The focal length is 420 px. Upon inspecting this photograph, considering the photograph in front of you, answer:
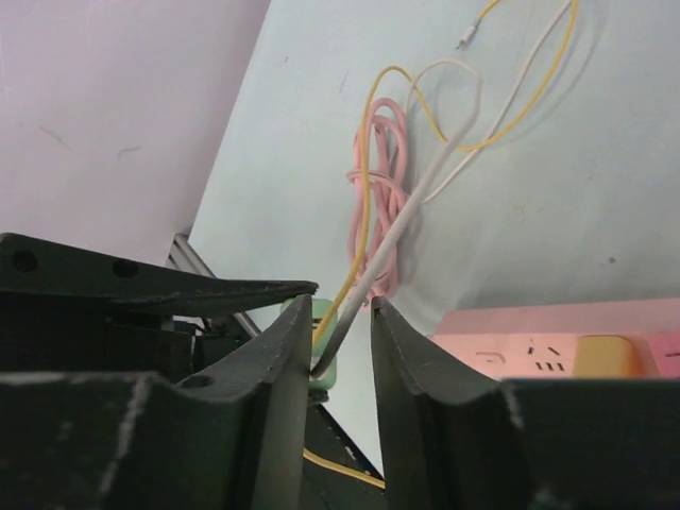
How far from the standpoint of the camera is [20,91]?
0.53 metres

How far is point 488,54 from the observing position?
0.35m

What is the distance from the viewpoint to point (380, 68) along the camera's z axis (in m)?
0.43

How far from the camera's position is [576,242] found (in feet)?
0.91

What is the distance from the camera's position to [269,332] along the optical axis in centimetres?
10.6

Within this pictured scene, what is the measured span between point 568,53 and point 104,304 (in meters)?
0.34

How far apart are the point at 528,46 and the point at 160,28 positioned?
508mm

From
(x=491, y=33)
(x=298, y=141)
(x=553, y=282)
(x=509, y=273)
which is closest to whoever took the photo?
(x=553, y=282)

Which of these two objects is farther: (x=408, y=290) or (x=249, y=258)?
(x=249, y=258)

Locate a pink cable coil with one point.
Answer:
[383, 181]

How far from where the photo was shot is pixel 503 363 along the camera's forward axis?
0.887 ft

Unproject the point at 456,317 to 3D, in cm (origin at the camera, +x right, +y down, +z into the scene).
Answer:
(8.3, 4.6, 29.6)

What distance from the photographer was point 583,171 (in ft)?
0.92

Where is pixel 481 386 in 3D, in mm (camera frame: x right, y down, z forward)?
(24, 23, 69)

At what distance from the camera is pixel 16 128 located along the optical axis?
0.54 m

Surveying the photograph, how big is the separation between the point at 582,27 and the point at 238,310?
309 mm

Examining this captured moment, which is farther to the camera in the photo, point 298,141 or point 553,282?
point 298,141

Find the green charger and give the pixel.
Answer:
(330, 373)

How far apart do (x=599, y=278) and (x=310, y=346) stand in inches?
8.70
